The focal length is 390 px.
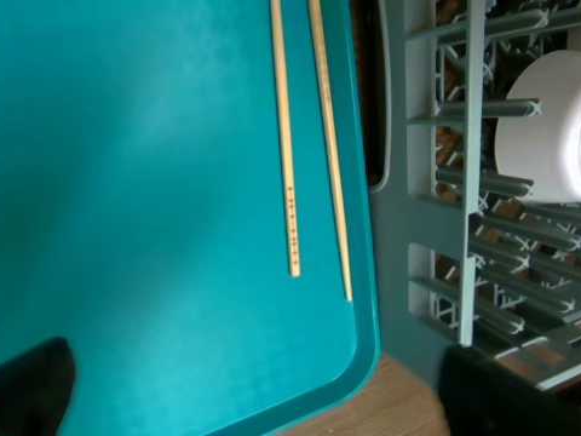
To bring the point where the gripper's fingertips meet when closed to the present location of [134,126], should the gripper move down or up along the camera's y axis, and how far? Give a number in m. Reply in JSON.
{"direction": "up", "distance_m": 0.093}

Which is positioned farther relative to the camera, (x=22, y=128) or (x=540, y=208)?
(x=540, y=208)

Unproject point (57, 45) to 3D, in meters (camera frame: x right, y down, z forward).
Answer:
(-0.137, -0.101, 0.218)

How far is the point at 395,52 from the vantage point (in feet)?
0.85

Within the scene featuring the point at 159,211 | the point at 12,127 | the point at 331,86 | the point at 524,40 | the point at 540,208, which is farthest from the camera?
the point at 540,208

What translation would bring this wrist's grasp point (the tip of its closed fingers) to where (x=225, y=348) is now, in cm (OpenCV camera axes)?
(-4.3, 7.0, 21.6)

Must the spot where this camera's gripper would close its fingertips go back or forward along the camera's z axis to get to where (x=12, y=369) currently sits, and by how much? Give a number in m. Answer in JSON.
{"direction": "back", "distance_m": 0.025}

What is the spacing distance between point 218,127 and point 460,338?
0.21 m

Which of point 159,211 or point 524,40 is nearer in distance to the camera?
point 159,211

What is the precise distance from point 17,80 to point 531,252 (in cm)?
45.6

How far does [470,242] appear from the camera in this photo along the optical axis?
9.86 inches

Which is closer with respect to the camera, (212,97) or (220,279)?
(212,97)

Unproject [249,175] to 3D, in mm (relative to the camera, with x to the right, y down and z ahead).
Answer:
(-30, -31, 284)

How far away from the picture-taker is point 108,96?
0.23m

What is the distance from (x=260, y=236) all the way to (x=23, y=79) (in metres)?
0.18

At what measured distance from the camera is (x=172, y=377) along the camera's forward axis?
0.30m

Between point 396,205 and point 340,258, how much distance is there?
0.07 m

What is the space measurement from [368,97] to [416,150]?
0.06 meters

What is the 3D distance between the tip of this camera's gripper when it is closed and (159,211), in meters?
0.19

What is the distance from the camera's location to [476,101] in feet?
0.73

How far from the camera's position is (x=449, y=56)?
315 mm

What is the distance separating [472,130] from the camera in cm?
22.8

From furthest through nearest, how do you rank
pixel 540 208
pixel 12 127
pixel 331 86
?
pixel 540 208 → pixel 331 86 → pixel 12 127

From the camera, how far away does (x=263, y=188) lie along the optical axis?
29.1 centimetres

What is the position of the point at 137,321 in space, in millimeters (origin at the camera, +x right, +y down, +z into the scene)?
(-111, 75, 277)

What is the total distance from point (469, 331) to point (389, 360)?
134mm

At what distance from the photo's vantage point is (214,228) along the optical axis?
0.930 feet
